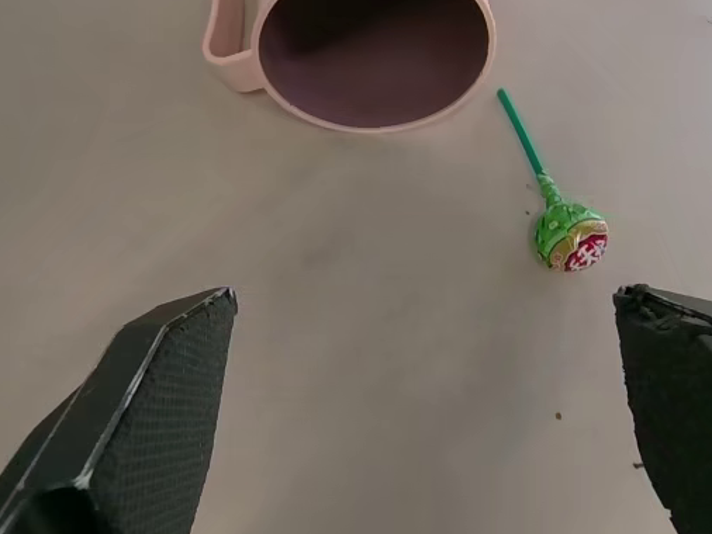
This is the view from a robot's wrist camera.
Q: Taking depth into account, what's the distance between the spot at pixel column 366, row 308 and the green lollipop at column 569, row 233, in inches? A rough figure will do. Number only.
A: 3
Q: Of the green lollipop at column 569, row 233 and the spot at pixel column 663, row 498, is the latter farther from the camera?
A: no
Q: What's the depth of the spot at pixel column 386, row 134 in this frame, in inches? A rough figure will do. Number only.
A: 9
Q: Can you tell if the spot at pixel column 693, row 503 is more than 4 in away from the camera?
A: no
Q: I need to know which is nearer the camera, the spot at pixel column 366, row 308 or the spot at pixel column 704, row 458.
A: spot at pixel column 704, row 458
